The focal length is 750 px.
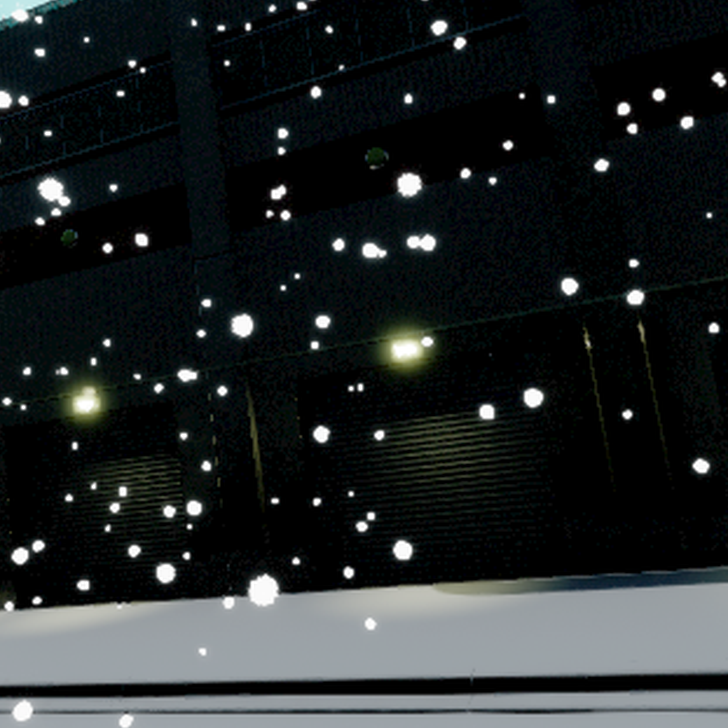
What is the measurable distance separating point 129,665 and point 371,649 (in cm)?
381

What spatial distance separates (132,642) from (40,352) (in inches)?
326

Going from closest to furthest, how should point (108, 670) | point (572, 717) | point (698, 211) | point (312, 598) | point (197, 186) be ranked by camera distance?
point (572, 717), point (108, 670), point (698, 211), point (312, 598), point (197, 186)

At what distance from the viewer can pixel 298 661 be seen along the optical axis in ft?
35.2

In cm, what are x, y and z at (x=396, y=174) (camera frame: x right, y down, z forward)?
(63, -401, 1558)

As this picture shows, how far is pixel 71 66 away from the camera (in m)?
18.3

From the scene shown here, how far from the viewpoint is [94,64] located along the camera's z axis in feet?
59.4

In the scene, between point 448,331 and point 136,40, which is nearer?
point 448,331

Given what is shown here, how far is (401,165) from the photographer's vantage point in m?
15.6

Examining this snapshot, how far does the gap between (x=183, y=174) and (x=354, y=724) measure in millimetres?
12661

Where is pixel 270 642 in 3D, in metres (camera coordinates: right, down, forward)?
(-1.52, 4.35, 11.94)

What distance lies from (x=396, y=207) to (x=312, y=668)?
9166 millimetres

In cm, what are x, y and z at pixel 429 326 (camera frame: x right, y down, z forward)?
(127, -80, 1522)

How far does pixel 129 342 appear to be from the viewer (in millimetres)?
17414

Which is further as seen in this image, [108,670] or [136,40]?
[136,40]

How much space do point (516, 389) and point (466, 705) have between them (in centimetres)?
724

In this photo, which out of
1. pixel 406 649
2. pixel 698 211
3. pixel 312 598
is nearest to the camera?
pixel 406 649

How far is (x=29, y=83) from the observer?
18743 millimetres

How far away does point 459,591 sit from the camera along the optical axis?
13.9 metres

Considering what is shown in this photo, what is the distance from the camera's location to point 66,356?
58.9ft

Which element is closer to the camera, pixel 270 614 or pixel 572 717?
pixel 572 717

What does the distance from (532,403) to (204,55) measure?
44.1 ft

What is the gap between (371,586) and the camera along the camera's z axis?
51.5 feet
